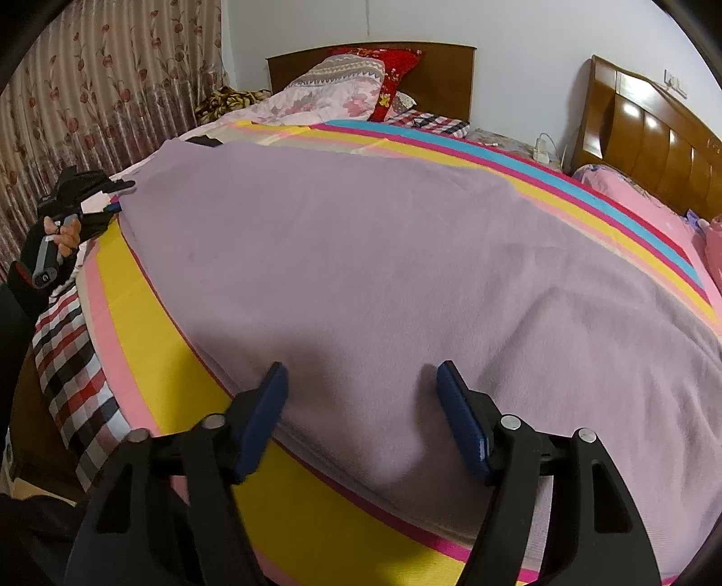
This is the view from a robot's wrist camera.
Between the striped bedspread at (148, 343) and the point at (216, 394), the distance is 0.07 m.
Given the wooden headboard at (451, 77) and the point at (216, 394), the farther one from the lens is the wooden headboard at (451, 77).
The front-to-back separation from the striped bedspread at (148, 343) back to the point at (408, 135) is 0.27 m.
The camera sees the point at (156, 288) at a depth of 0.18 m.
